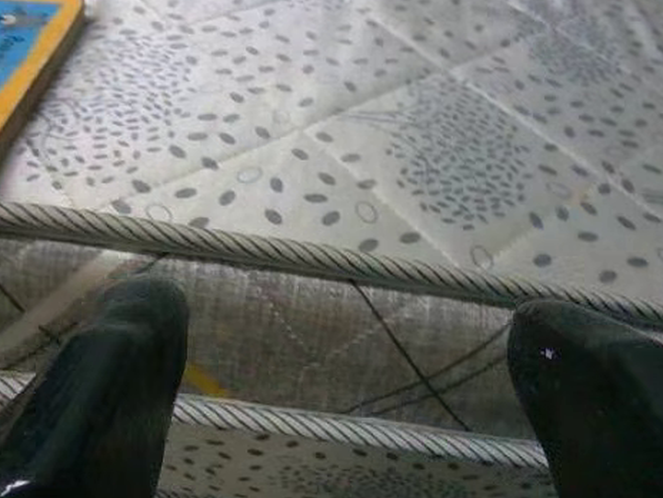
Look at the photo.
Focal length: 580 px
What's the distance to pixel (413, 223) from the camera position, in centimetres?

23.4 cm.

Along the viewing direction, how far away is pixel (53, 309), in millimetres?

208 mm.

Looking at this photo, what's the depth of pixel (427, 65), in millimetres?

313 mm.

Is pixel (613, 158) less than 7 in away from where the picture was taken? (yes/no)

No.

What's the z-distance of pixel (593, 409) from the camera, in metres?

0.075 m.

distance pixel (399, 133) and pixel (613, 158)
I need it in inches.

4.1 in.

